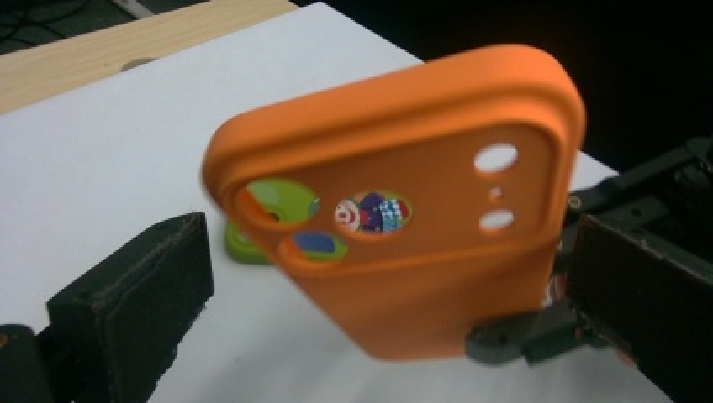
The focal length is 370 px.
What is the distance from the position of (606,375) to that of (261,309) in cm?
24.0

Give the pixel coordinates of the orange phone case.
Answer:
(412,227)

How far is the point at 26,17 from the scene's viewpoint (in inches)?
52.12

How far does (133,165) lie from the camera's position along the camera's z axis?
258mm

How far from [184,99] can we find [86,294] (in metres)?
0.293

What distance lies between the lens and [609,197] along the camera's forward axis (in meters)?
0.146

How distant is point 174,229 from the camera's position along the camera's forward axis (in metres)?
0.078

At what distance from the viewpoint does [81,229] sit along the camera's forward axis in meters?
0.221

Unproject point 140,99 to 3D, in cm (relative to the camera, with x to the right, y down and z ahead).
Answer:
(-17.7, -8.4, 29.8)

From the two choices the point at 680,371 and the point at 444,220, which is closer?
the point at 680,371

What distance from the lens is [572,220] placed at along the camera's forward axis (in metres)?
0.149

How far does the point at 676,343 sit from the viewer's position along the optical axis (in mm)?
65

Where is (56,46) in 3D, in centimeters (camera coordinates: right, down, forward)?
(-28.4, -14.8, 34.3)

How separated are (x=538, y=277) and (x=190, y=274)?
0.094 metres

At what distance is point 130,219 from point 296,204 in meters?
0.107

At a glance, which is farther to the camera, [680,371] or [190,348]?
[190,348]

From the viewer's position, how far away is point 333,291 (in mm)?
116

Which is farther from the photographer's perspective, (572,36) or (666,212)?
(572,36)
